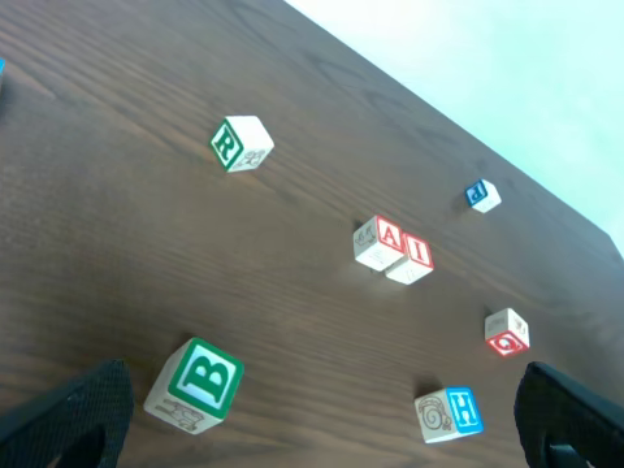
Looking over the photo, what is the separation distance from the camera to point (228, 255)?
27.7 cm

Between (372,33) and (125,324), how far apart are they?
55.8 centimetres

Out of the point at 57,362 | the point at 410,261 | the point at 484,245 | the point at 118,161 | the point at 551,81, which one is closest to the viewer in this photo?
the point at 57,362

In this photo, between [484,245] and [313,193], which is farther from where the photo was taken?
[484,245]

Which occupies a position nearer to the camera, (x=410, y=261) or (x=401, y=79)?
(x=410, y=261)

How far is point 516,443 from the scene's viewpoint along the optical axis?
357mm

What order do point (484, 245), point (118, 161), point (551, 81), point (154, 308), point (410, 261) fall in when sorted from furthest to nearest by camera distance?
point (551, 81), point (484, 245), point (410, 261), point (118, 161), point (154, 308)

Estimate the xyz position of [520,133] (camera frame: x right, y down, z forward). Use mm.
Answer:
(382, -184, 760)

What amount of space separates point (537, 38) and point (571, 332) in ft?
1.432

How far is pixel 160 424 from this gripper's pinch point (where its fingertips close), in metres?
0.140

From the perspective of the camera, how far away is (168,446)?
0.647ft

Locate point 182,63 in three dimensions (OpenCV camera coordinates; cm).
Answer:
(-10.7, -14.2, 35.2)

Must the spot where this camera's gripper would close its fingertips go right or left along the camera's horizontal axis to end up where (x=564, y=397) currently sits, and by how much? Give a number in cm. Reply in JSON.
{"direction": "right", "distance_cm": 4.6}

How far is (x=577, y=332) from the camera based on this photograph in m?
0.568

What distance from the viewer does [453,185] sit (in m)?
0.566

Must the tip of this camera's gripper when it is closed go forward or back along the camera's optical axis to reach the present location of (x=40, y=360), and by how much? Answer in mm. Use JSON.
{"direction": "forward", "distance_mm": 90}

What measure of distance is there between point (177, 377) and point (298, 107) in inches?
12.25

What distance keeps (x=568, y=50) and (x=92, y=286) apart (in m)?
0.741

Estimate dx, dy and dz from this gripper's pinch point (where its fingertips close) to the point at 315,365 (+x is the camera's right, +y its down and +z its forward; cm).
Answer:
(0.1, 5.1, 17.7)

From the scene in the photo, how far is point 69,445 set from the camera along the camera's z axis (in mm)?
75

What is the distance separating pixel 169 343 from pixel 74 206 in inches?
3.59

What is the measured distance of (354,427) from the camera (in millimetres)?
266

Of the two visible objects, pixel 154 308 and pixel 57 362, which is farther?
pixel 154 308

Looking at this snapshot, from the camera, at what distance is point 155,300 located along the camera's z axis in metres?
0.231

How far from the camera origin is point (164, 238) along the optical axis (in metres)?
0.255

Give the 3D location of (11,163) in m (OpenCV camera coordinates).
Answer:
(-0.157, -0.037, 0.222)

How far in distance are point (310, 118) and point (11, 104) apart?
0.257 meters
